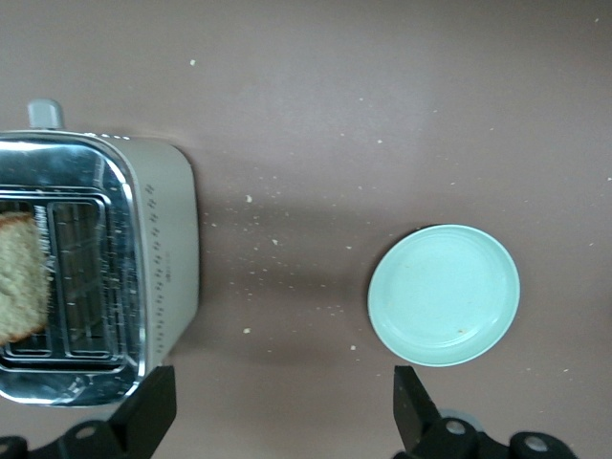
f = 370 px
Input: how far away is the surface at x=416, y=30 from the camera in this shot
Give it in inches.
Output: The surface at x=416, y=30 sits about 17.4 in away.
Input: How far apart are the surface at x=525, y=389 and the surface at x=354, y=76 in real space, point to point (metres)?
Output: It's about 0.508 m.
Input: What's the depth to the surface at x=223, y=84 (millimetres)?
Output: It's about 453 mm away.
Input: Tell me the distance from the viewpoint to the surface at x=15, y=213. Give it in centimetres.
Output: Maybe 31.0 cm.
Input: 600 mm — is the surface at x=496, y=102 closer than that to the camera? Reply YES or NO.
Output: YES
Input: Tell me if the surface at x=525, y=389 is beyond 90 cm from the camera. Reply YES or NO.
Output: NO
